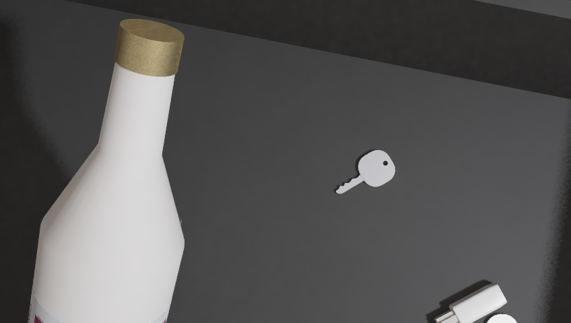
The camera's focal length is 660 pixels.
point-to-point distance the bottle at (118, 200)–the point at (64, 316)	2.7 inches
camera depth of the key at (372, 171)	20.8 inches
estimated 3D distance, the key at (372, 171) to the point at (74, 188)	10.4 inches
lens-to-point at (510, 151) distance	21.0 inches
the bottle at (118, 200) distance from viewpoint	12.7 inches
